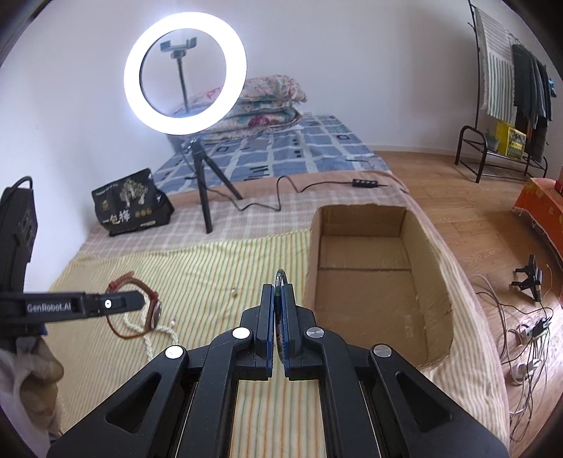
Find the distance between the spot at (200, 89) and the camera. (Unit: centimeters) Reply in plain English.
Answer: The camera sees the spot at (200, 89) at a depth of 125.5 centimeters.
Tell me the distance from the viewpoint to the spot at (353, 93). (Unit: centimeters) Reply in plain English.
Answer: The spot at (353, 93) sits 127.4 centimeters from the camera.
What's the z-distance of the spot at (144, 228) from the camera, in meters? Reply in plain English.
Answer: The spot at (144, 228) appears at a camera distance of 0.505 meters.
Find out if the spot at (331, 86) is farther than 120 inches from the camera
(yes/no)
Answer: No
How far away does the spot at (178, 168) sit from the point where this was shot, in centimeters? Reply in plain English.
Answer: The spot at (178, 168) lies at roughly 89.1 centimeters from the camera.
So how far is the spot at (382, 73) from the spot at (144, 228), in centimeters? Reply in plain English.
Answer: The distance of the spot at (382, 73) from the spot at (144, 228) is about 173.9 centimeters.
